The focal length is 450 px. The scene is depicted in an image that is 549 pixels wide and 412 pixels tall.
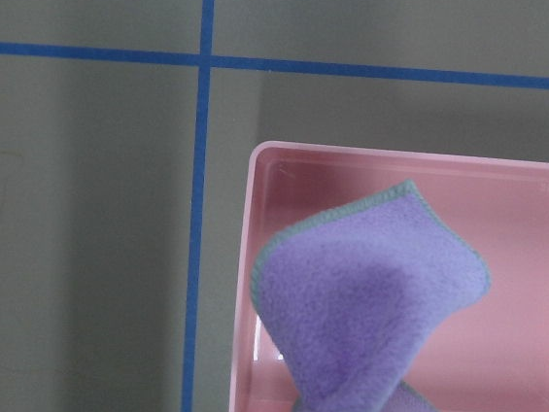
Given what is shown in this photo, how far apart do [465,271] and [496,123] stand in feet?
0.741

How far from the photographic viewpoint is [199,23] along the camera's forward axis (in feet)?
1.278

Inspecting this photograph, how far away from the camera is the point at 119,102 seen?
395 millimetres

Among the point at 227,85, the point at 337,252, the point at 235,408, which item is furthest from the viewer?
the point at 227,85

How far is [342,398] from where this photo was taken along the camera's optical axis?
0.172 m

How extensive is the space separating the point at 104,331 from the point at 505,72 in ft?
1.413

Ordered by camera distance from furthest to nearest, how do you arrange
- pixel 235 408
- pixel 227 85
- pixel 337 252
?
pixel 227 85, pixel 235 408, pixel 337 252

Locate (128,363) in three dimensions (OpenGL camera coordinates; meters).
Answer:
(-0.134, -0.145, -0.415)

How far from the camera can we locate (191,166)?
1.314 feet

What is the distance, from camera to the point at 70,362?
1.360ft

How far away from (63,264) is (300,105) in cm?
25.6

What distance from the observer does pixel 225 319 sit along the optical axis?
0.413 meters

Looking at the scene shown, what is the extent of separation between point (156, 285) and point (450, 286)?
273 millimetres

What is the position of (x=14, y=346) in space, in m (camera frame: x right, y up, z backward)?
(-0.237, -0.128, -0.413)

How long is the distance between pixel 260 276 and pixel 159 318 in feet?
0.677

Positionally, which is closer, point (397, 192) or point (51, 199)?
point (397, 192)

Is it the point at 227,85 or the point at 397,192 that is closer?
the point at 397,192

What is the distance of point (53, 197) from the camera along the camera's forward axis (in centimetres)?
40.1

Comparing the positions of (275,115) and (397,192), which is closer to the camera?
(397,192)

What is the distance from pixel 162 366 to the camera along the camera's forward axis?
0.416m

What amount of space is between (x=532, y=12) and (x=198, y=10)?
295mm

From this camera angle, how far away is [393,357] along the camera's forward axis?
0.186m

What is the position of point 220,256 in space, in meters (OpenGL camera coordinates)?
(-0.049, -0.045, -0.408)
